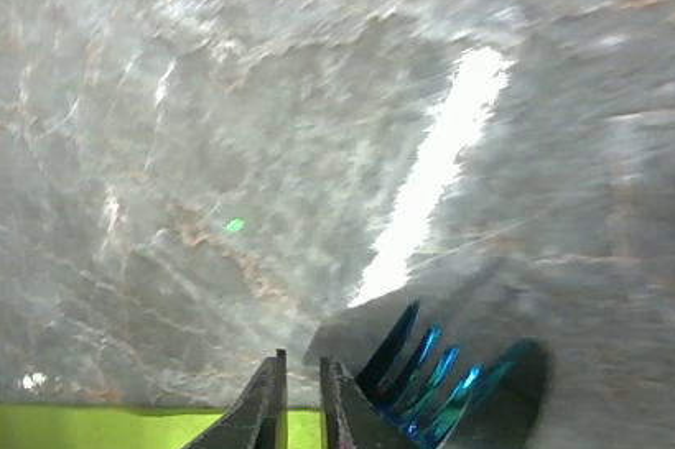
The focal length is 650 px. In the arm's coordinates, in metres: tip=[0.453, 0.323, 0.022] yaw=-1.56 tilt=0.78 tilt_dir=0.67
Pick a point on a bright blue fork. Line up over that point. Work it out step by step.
Bright blue fork: pixel (433, 382)
Where the gripper would land: (321, 362)
Error right in the image ≈ 0.029 m
Error up in the image ≈ 0.002 m
Image right, in the arm's axes = (cos(yaw), sin(yaw)) = (cos(-1.56), sin(-1.56)) = (0.011, -1.000)
Image up, in the arm's axes = (-sin(yaw), cos(yaw)) = (1.000, 0.011)
Move = error right * image right + error up * image up = 0.029 * (0.011, -1.000) + 0.002 * (1.000, 0.011) = (0.002, -0.029) m
New position = tip + move = (0.453, 0.323) + (0.002, -0.029) = (0.455, 0.294) m
Distance to move = sqrt(0.002^2 + (-0.029)^2) = 0.029 m
Lined up already (within 0.02 m)? 0.029 >= 0.02, so no
